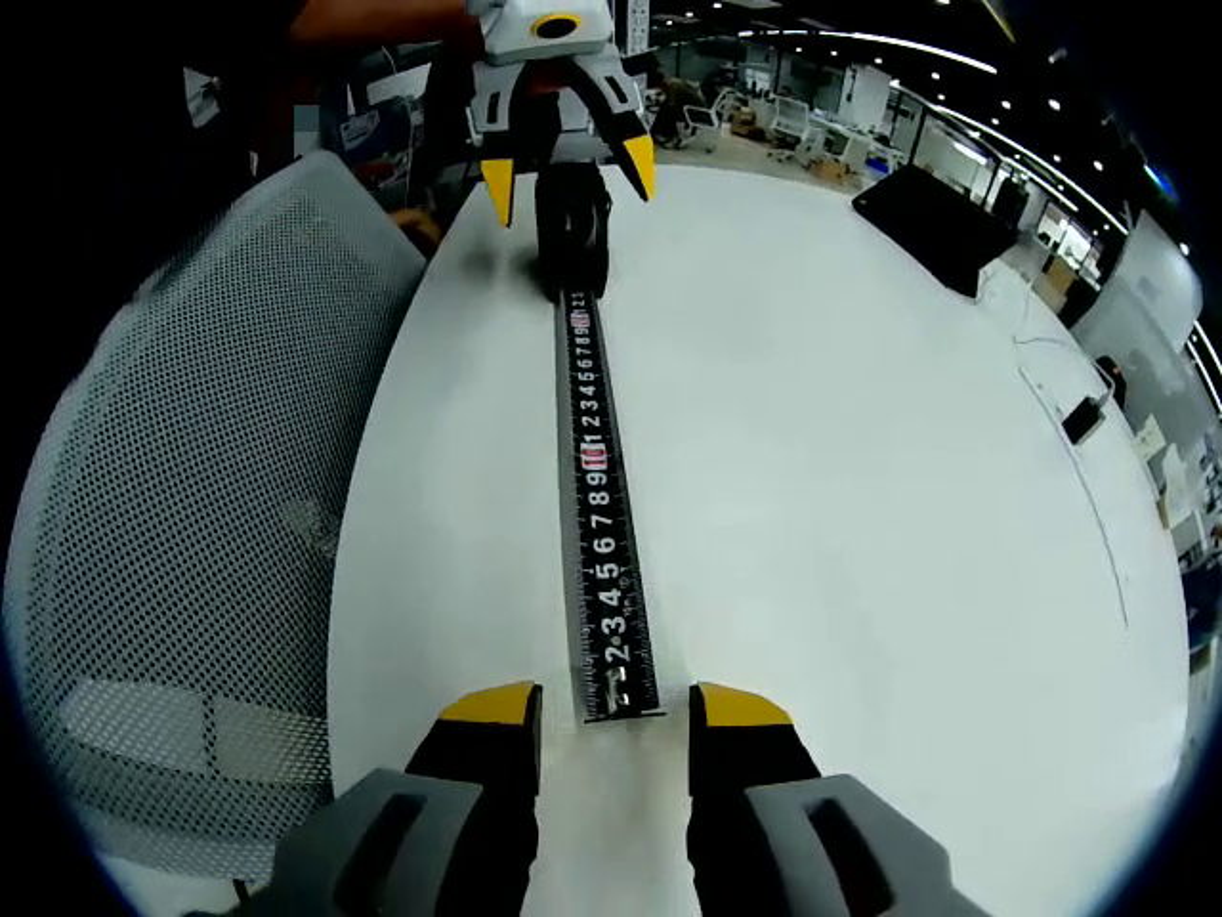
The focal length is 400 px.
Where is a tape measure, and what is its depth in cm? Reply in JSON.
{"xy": [617, 682], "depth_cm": 12.3}
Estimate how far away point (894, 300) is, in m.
0.276
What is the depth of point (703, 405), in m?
0.202
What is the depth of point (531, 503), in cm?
17.4
